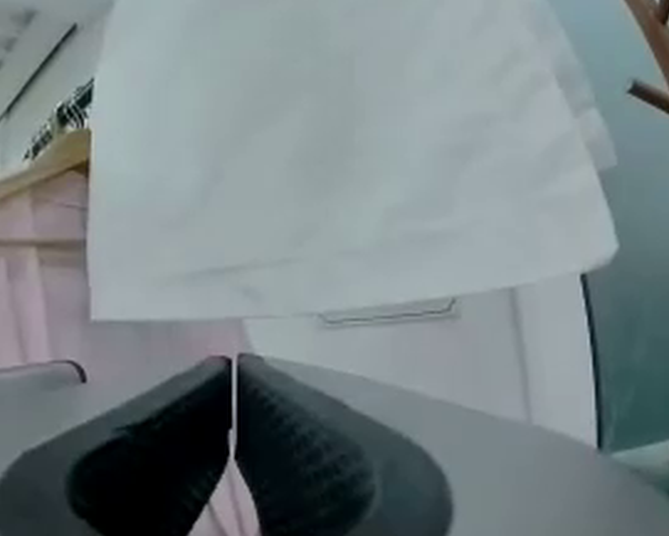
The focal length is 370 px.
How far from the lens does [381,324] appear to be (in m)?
0.666

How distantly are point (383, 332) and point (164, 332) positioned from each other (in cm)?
36.2

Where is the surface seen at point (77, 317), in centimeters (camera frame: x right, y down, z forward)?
(-28.6, 7.1, 37.0)

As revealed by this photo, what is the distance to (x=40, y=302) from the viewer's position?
332 mm

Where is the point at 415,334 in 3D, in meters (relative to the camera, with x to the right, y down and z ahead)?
(0.133, 0.110, 0.642)

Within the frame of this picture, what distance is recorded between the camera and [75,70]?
111.4cm

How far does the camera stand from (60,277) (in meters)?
0.355

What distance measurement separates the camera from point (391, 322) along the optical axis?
658 mm

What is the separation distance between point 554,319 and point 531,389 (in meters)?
0.108

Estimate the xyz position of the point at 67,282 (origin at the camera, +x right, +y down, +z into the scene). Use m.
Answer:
(-0.299, 0.031, 0.363)

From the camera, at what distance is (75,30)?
1.118 m

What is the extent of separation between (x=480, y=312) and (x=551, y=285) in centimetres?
11.1

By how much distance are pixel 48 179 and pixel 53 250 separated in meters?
0.088

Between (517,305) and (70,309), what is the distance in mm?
600

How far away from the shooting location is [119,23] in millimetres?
958

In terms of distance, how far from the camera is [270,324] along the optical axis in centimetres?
76.3

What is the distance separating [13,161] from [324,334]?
1.926 m

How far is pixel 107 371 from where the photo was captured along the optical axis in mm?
392
